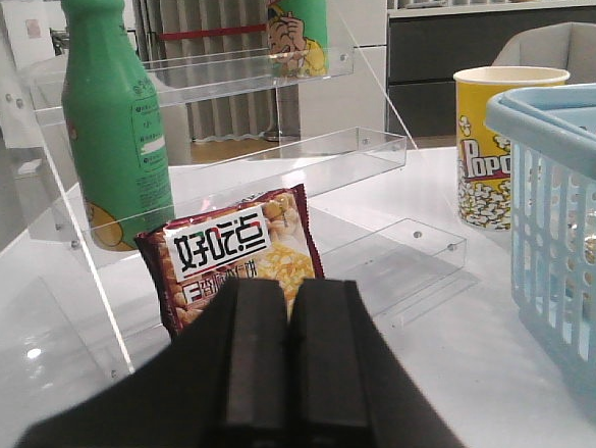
Question: Are the camera and the green bottle at (115,121) separated by more than 800 millimetres?
Answer: no

Question: Give an estimate of the distance between the popcorn cup at (495,146) and the cracker packet at (234,254). Use millimetres. Tell me briefly.
Answer: Estimated: 344 millimetres.

Question: How far is the popcorn cup at (495,146) from where the picture was taken? Use millimetres. Tell me briefly.
Answer: About 557 millimetres.

Question: Which object lies further away from the lens, the cracker packet at (234,254) or pixel (25,246)? Tell me briefly.
Answer: The more distant is pixel (25,246).

